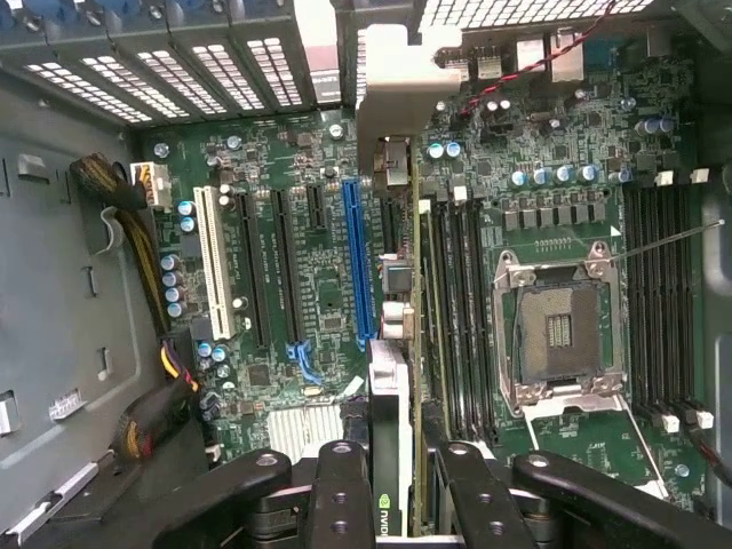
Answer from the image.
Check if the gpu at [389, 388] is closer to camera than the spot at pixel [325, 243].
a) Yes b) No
a) Yes
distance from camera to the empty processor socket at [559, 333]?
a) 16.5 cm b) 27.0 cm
b) 27.0 cm
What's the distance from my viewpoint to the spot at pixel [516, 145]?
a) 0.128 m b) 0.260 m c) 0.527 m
b) 0.260 m
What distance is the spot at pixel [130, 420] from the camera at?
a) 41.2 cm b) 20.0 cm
b) 20.0 cm
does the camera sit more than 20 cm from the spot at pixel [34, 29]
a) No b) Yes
a) No
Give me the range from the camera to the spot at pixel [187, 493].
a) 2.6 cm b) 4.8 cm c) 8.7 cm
c) 8.7 cm
